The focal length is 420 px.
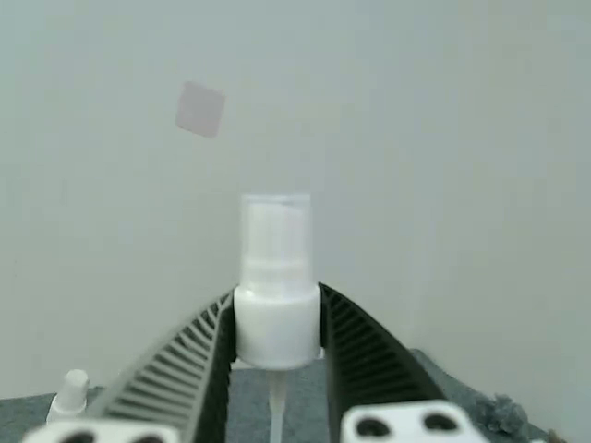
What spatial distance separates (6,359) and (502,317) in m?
0.751

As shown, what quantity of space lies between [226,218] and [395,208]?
1.164 feet

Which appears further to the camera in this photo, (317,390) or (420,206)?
(420,206)

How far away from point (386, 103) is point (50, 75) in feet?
1.658

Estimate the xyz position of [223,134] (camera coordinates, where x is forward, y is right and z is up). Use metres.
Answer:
(0.569, -0.096, 0.123)

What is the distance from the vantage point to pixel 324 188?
2.264ft

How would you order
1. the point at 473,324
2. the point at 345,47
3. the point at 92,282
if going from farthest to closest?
the point at 473,324
the point at 345,47
the point at 92,282

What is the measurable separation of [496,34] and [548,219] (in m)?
0.362

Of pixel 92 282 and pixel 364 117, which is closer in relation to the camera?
pixel 92 282

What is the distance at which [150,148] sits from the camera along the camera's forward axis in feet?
1.701

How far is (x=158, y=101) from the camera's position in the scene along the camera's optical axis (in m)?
0.512

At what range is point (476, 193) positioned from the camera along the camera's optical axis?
2.744ft

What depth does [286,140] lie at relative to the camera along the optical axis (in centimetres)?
62.8

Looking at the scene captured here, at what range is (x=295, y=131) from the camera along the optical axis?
634mm

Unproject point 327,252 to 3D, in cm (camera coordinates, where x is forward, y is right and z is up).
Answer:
(72.4, 5.7, -5.0)

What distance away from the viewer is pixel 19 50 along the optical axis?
42.4 cm

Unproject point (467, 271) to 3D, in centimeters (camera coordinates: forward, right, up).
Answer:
(80.3, 33.3, -9.2)

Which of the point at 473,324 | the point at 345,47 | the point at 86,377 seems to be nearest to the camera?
the point at 86,377

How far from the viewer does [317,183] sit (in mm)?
679

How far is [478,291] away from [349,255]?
0.843 feet

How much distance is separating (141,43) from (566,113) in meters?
0.653

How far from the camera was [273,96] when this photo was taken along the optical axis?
600 millimetres

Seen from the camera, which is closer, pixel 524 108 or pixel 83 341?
pixel 83 341
